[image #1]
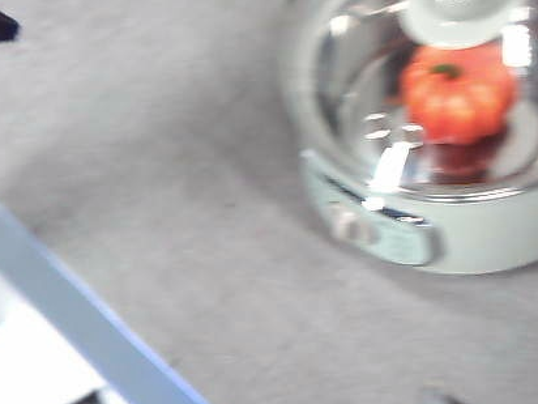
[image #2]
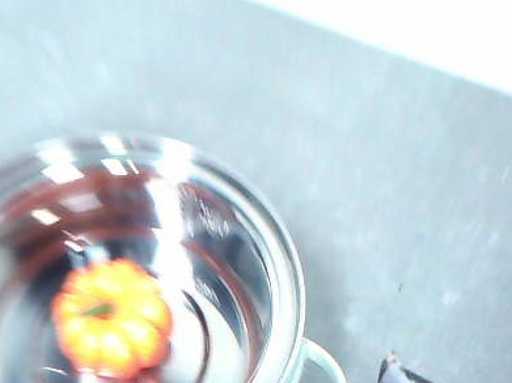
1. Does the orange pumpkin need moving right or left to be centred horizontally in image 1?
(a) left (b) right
(a) left
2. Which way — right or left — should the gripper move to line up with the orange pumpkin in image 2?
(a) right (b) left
(b) left
